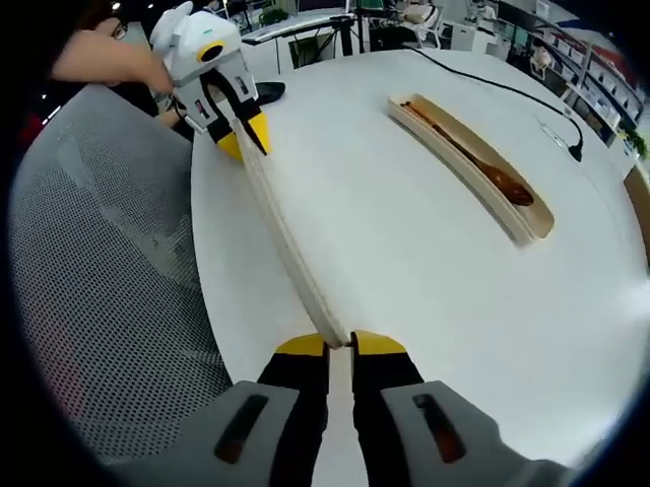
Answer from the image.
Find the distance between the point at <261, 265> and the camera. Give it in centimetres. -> 17 cm
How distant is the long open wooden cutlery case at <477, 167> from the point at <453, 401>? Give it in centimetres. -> 20 cm
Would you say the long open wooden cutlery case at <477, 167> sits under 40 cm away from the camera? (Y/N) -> Y
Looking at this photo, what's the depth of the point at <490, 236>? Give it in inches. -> 6 in
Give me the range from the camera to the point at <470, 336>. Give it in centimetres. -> 12 cm
